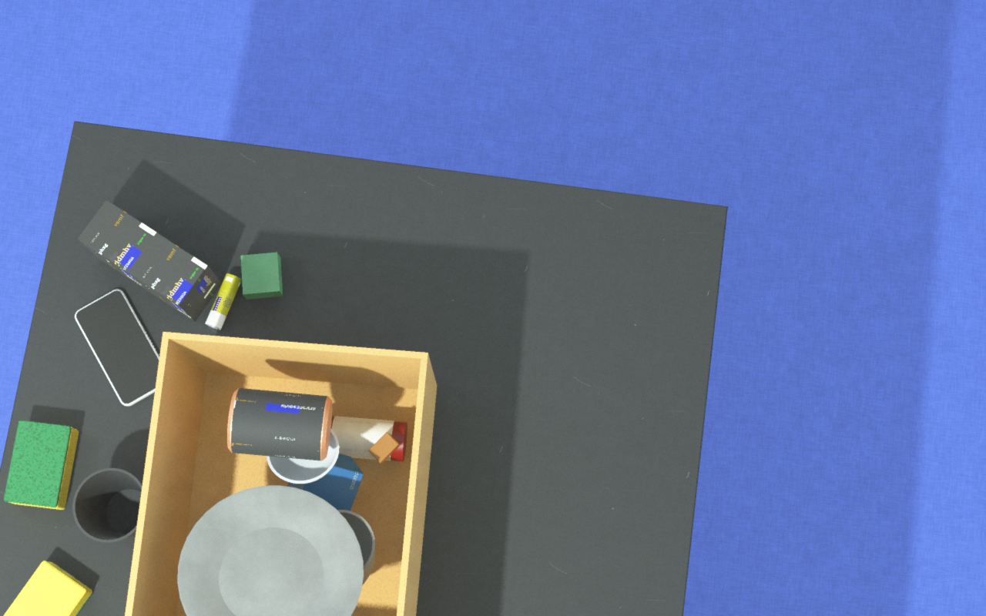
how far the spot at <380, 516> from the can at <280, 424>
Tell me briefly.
Just about 0.25 m.
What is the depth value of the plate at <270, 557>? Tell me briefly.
The depth is 1.65 m.
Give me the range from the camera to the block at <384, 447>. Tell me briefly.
Estimated at 1.78 m.
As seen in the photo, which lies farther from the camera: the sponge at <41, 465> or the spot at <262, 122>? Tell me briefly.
the spot at <262, 122>
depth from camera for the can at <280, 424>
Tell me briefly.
Roughly 1.63 m from the viewpoint.
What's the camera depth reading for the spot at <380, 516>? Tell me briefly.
It's roughly 1.82 m from the lens.
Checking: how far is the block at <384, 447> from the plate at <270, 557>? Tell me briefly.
My estimate is 0.20 m.
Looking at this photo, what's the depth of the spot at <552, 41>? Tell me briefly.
Somewhere near 2.85 m.
